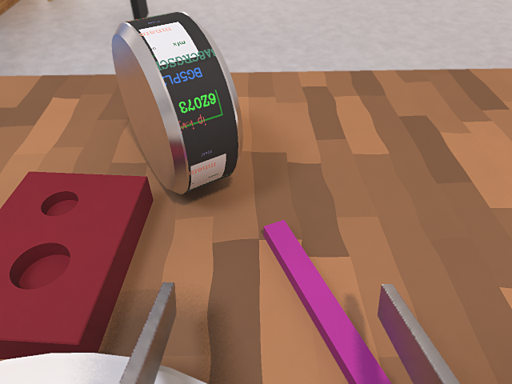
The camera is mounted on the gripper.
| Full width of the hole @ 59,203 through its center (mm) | 16 millimeters |
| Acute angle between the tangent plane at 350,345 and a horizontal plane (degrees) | 0 deg |
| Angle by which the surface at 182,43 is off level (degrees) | 27 deg |
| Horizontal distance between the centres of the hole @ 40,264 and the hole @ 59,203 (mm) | 35 millimeters |
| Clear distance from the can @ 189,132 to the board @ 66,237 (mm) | 7 millimeters |
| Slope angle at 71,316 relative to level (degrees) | 0 deg |
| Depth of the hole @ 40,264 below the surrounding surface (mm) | 8 millimeters |
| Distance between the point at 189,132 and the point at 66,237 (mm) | 70 millimeters |
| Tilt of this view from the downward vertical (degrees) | 46 deg |
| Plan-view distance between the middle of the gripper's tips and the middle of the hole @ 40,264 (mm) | 96 millimeters |
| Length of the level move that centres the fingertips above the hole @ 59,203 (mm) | 113 millimeters |
